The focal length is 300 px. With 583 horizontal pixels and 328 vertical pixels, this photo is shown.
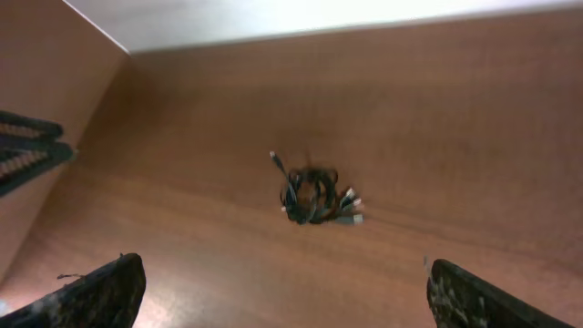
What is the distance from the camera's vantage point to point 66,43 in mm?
869

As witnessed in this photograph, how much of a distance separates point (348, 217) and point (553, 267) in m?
0.255

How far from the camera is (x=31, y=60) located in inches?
31.86

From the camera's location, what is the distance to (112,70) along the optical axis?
3.241 ft

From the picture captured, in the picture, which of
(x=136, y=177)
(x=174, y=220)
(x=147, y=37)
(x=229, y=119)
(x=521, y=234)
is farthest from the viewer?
(x=147, y=37)

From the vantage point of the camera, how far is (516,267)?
0.363m

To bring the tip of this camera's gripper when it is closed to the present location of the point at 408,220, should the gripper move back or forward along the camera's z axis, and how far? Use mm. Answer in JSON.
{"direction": "forward", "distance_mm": 342}

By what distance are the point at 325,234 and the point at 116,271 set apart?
42.2 cm

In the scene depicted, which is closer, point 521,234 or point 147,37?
point 521,234

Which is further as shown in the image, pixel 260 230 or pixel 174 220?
pixel 174 220

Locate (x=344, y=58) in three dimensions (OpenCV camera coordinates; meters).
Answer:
(0.118, -0.220, 0.621)

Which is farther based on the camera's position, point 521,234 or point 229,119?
point 229,119

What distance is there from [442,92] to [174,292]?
1.969 ft

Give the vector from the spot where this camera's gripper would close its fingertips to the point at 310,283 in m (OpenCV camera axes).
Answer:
(0.033, 0.152, 0.361)

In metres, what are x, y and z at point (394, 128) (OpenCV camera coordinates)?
(0.182, -0.059, 0.508)

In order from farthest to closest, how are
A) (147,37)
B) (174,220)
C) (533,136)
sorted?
1. (147,37)
2. (174,220)
3. (533,136)

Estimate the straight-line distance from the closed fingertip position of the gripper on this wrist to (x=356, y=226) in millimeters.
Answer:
390

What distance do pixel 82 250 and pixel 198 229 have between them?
13.58 inches

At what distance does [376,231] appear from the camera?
0.448 meters

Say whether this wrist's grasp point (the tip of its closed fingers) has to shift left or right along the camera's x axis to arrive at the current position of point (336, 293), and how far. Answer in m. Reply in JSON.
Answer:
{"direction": "right", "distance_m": 0.071}

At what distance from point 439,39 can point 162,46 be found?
79.2cm

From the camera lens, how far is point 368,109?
545mm

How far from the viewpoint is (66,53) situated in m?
0.872

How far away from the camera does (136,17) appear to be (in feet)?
2.713

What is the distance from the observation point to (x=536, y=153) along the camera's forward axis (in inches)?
15.99

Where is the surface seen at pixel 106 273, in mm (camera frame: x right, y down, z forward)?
(-48, 29, 76)

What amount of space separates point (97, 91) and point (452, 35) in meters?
1.015
